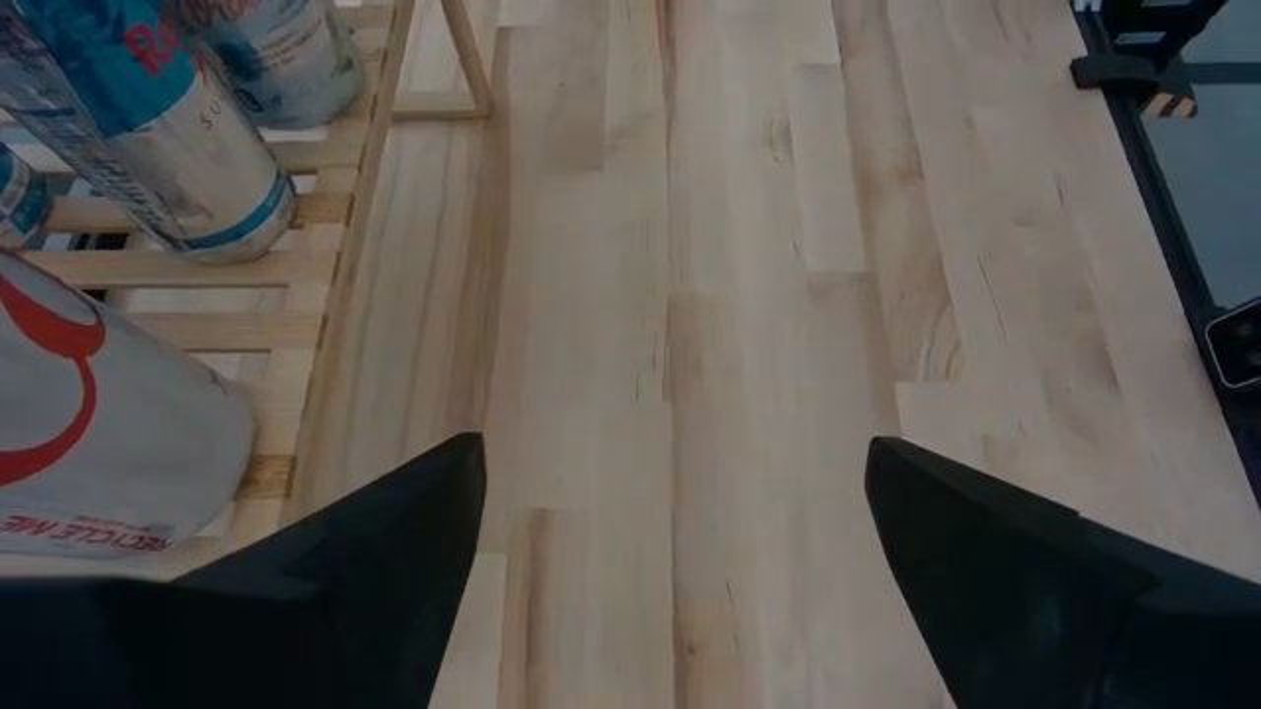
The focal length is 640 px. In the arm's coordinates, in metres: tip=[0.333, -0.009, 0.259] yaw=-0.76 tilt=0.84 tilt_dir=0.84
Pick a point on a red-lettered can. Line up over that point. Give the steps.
Red-lettered can: at (125, 422)
Going straight down, the gripper lands at: (673, 626)
Error right in the image ~ -0.135 m
Error up in the image ~ 0.023 m
Image right, in the arm's axes = (cos(yaw), sin(yaw)) = (cos(-0.76), sin(-0.76)) = (0.725, -0.689)
Image up, in the arm's axes = (-sin(yaw), cos(yaw)) = (0.689, 0.725)
Move = error right * image right + error up * image up = -0.135 * (0.725, -0.689) + 0.023 * (0.689, 0.725) = (-0.082, 0.110) m
Goal = tip + move = (0.333, -0.009) + (-0.082, 0.110) = (0.251, 0.101) m
Distance to move = sqrt((-0.082)**2 + 0.110**2) = 0.137 m
Lined up before the move (within 0.02 m)? 0.137 >= 0.02, so no
